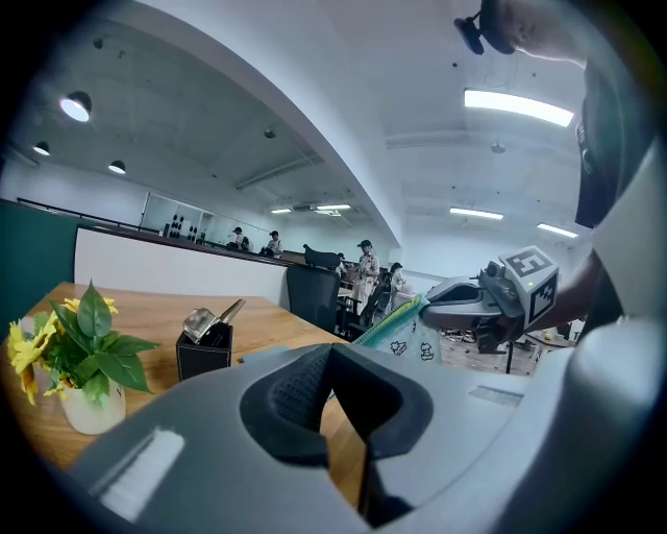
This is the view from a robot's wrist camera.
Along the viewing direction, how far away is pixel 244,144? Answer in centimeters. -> The camera is 271.6 centimeters from pixel 244,144.
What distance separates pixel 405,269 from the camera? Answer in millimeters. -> Depth: 4141 millimeters.
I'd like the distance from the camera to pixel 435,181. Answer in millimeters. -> Around 2868 millimeters.
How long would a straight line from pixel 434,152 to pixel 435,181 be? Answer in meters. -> They're about 0.849 meters apart.
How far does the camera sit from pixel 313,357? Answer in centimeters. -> About 8.8 centimeters.
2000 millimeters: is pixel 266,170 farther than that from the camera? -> Yes
